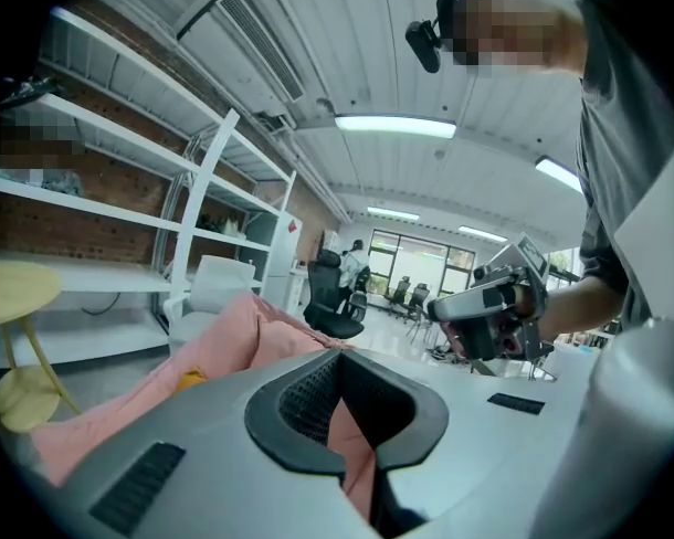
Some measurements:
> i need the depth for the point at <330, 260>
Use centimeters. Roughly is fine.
The point at <330, 260> sits about 193 cm away.
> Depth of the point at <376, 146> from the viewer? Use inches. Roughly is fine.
It's roughly 85 in from the lens.
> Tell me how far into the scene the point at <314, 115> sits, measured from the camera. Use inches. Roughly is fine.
70 in, roughly.
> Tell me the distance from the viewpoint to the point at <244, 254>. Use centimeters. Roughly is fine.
204 cm from the camera.
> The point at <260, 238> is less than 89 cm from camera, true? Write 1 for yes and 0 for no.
0
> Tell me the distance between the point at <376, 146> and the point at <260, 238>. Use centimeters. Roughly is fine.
The distance is about 215 cm.
